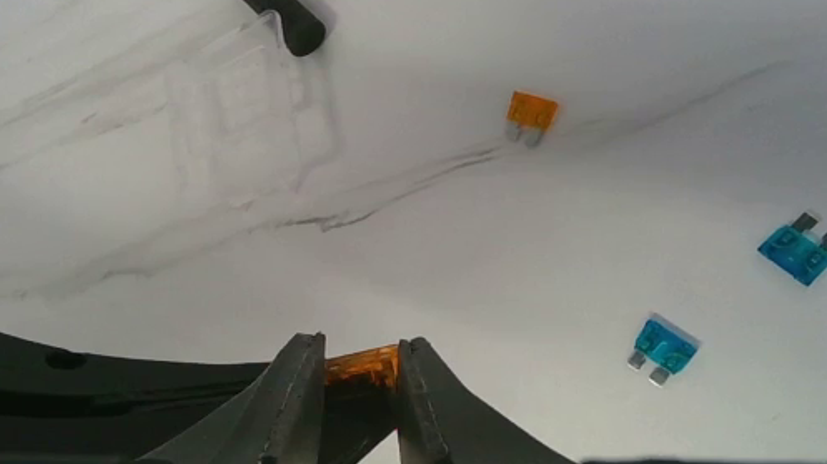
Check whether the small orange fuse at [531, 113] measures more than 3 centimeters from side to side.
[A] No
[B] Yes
[A]

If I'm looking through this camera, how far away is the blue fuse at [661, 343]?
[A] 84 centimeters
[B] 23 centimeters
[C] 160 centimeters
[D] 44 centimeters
[B]

